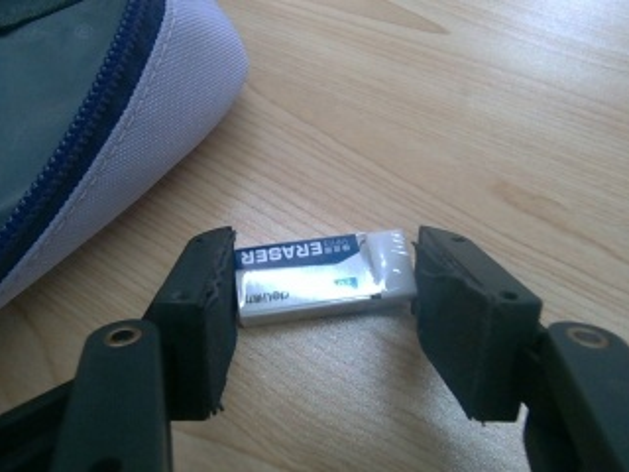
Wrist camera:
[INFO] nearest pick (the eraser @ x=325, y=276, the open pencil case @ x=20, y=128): The eraser.
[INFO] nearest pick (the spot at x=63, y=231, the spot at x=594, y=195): The spot at x=63, y=231.
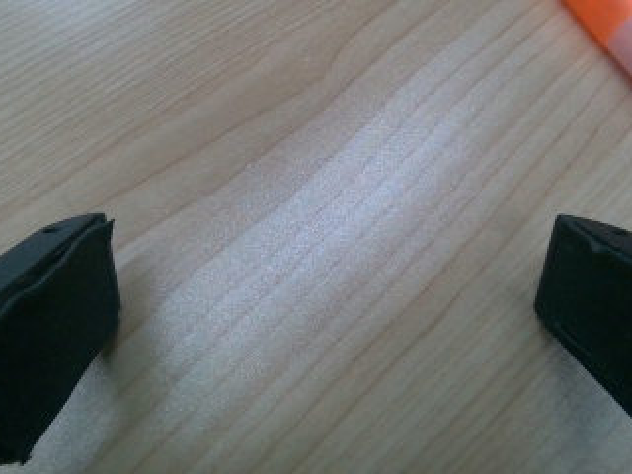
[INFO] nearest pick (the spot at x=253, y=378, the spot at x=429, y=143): The spot at x=253, y=378.
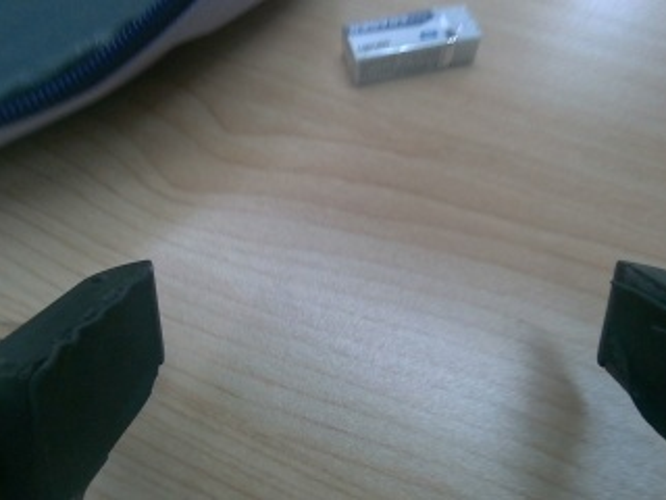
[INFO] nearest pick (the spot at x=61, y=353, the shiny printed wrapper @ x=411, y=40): The spot at x=61, y=353.
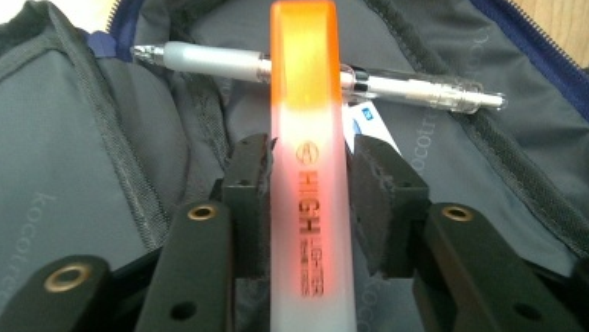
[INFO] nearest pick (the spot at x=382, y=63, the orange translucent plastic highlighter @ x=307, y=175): The orange translucent plastic highlighter @ x=307, y=175.
